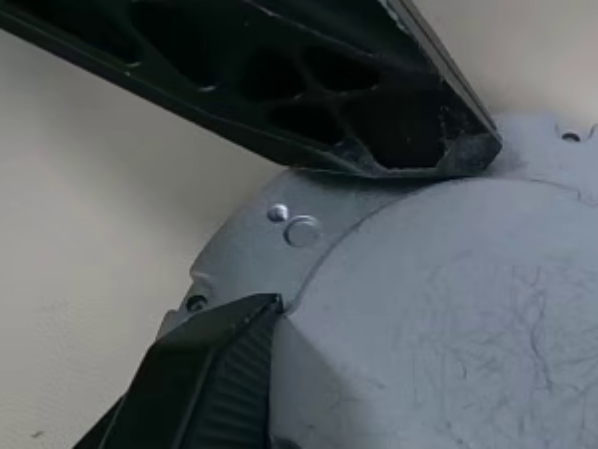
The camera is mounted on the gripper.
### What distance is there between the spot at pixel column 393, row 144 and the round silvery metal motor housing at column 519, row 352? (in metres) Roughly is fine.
0.03 m

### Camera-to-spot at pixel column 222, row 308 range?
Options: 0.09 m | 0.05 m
0.09 m

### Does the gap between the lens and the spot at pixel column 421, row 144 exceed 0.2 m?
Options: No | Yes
No

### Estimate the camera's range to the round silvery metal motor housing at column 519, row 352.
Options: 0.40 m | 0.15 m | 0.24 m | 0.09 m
0.09 m

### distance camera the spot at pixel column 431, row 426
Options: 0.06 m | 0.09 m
0.09 m

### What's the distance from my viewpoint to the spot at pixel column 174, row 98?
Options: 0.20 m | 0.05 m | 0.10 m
0.10 m

